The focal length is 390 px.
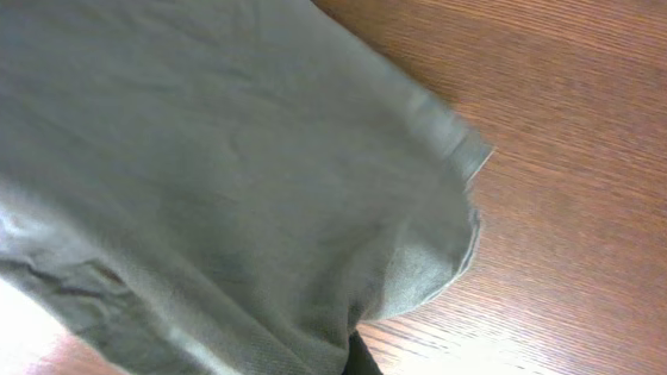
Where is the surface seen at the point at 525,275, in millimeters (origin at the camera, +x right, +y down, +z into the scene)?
(153, 70, 310)

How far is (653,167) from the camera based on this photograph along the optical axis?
0.295 metres

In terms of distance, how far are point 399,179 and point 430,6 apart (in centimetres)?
13.1

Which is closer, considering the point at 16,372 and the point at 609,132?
the point at 609,132

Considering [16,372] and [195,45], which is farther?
[16,372]

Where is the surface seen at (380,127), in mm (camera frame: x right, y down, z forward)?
(36, -46, 298)

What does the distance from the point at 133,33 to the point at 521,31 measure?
29.5 cm

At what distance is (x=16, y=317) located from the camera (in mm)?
342

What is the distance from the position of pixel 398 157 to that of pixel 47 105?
0.277 meters

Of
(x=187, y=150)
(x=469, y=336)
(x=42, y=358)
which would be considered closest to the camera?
(x=187, y=150)

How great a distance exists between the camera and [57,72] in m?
0.297

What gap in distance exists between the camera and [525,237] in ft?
1.006

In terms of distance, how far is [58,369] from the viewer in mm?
345

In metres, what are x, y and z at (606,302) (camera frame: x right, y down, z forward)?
(0.217, 0.092, 0.308)

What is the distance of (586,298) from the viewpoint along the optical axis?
1.014 ft

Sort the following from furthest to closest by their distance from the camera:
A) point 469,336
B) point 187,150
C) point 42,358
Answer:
1. point 42,358
2. point 469,336
3. point 187,150

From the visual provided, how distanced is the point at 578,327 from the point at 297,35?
32.2 centimetres

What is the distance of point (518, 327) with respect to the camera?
12.39 inches

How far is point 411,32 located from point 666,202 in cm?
23.3

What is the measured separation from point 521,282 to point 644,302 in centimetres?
9.7

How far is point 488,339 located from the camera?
0.317 metres

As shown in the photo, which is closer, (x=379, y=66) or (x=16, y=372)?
(x=379, y=66)

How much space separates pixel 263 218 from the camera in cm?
29.0
